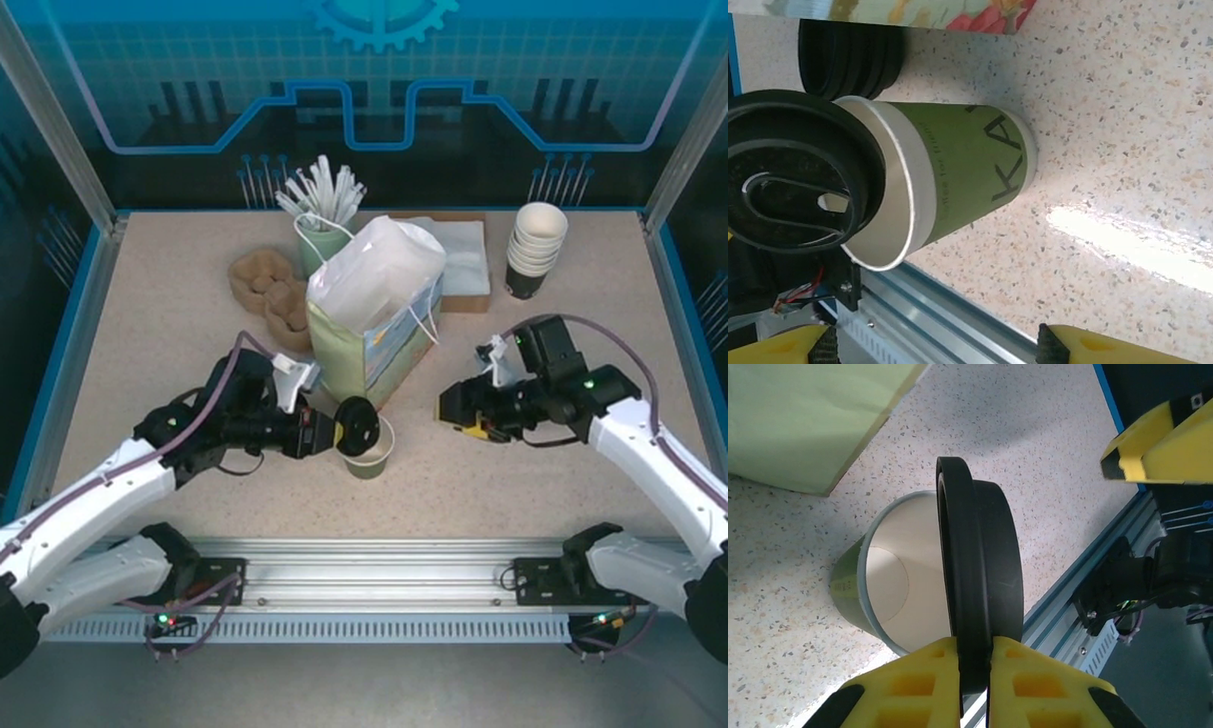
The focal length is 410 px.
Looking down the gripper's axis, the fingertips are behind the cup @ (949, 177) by 10.7 centimetres.
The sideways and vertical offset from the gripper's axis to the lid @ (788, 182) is 5.8 centimetres to the left and 0.3 centimetres up.
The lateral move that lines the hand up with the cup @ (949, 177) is 0.7 centimetres to the right.
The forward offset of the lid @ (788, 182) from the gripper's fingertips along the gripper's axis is 8.0 centimetres.
